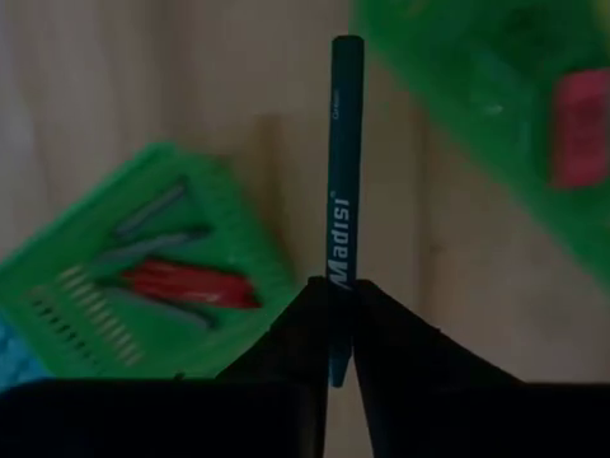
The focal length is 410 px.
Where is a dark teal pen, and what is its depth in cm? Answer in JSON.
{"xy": [348, 45], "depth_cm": 8.9}
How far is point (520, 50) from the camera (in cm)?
18.2
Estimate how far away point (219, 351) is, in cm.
26.3
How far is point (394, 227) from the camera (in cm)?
22.3
